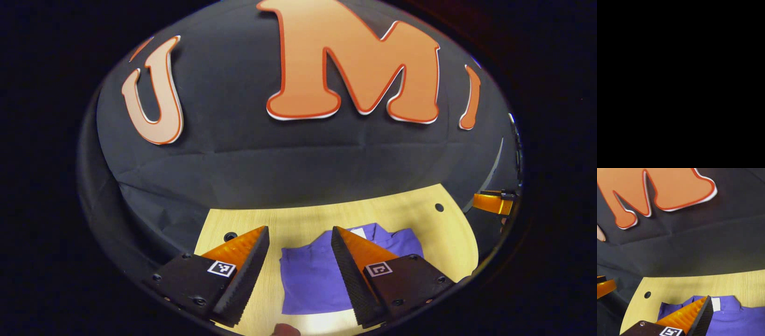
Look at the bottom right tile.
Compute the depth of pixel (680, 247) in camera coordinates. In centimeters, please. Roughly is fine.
44 cm or so.

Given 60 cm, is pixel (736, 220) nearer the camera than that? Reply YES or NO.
YES

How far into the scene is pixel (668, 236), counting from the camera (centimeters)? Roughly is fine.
Its depth is about 40 cm.

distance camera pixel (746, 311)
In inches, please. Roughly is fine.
It's roughly 14 in from the lens.

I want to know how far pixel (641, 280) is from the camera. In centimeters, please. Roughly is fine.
Roughly 88 cm.

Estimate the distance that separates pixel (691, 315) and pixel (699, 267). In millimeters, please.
Somewhere around 429 mm.

